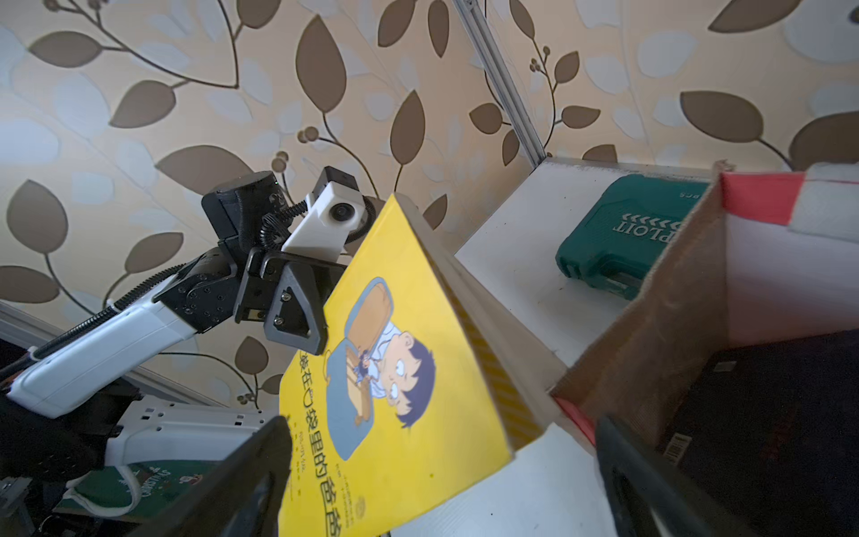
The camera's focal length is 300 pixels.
lateral delta fingertips to the green plastic tool case located at (610, 252)
Reply in plain English.
=> With respect to the gripper tips, the lateral displacement of the green plastic tool case located at (610, 252) is 24.6cm to the right.
Which side of the fingers is the book located at (413, 409) on, and how far over? Reply in plain English.
=> Seen from the wrist camera, the book located at (413, 409) is offset from the fingertips by 1.2cm to the left.
How far in the gripper's pointing direction does the book located at (413, 409) lie beyond the fingertips? Reply in plain English.
=> Depth-wise, along the approach, the book located at (413, 409) lies in front of the fingers by 3.9cm.
